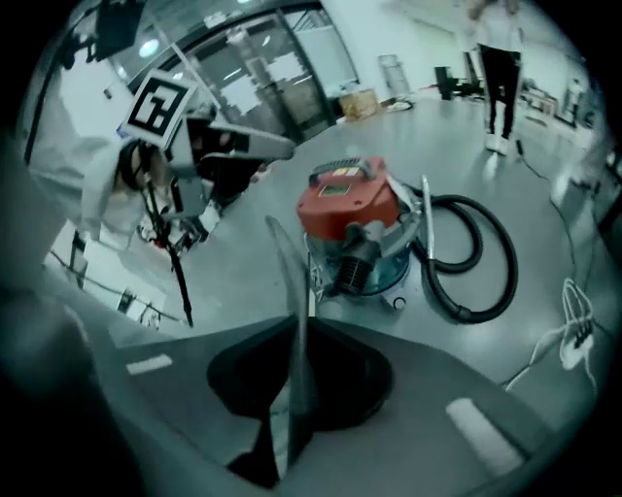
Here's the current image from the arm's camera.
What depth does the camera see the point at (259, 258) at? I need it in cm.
100.5
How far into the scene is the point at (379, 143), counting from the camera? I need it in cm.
123.8
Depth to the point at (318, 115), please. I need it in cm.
217.7
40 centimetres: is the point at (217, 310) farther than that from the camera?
yes
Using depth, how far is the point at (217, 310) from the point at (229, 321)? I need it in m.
0.198
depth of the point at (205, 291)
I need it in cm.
110.2
